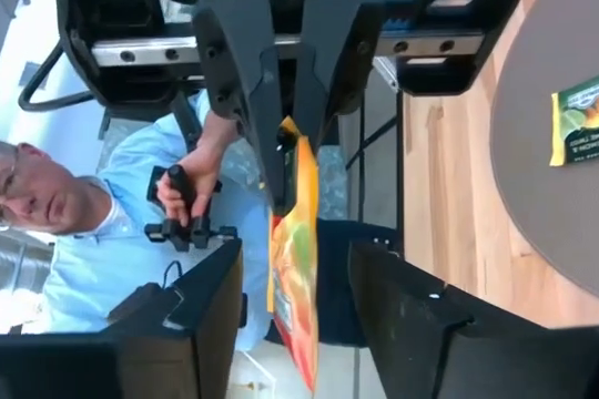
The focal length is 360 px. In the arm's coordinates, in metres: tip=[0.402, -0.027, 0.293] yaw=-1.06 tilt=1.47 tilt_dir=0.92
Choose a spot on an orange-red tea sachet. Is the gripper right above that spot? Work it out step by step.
Orange-red tea sachet: at (293, 261)
Going straight down, the gripper lands at: (303, 260)
Gap right in the image: about 0.004 m
Gap up in the image: about -0.003 m
Image right, in the arm's axes = (cos(yaw), sin(yaw)) = (cos(-1.06), sin(-1.06)) = (0.489, -0.872)
Image up, in the arm's axes = (-sin(yaw), cos(yaw)) = (0.872, 0.489)
Move = gap right * image right + gap up * image up = 0.004 * (0.489, -0.872) + (-0.003) * (0.872, 0.489) = (-0.001, -0.005) m
Target = tip + move = (0.402, -0.027) + (-0.001, -0.005) = (0.401, -0.032) m
Length of the move = sqrt((-0.001)^2 + (-0.005)^2) = 0.005 m
Lined up (within 0.02 m)? 0.005 < 0.02, so yes
